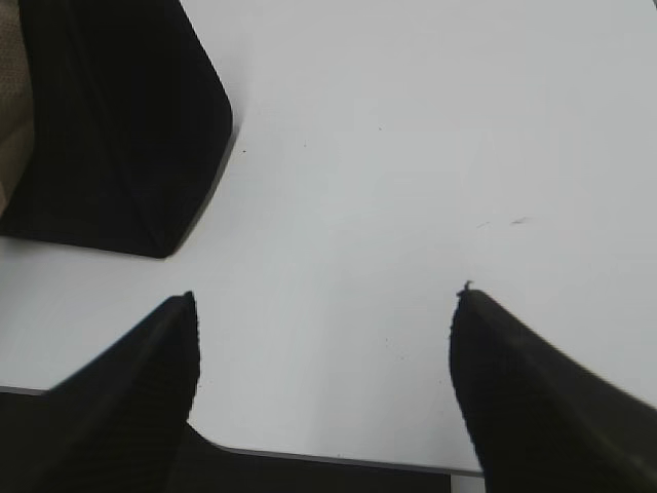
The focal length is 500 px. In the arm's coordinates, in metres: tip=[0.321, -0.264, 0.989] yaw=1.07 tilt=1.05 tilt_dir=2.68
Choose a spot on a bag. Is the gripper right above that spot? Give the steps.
Bag: at (112, 135)
Going straight down, the gripper lands at: (346, 483)
Offset right in the picture ~ -0.136 m
Offset up in the picture ~ 0.183 m
Picture right, in the arm's axes = (cos(yaw), sin(yaw)) = (cos(1.07), sin(1.07)) = (0.480, 0.877)
Picture up, in the arm's axes = (-sin(yaw), cos(yaw)) = (-0.877, 0.480)
Move = offset right * picture right + offset up * picture up = -0.136 * (0.480, 0.877) + 0.183 * (-0.877, 0.480) = (-0.226, -0.031) m
Target = tip + move = (0.321, -0.264) + (-0.226, -0.031) = (0.095, -0.295) m
Distance to move = sqrt((-0.226)**2 + (-0.031)**2) = 0.228 m
Lined up (within 0.02 m)? 0.228 >= 0.02, so no
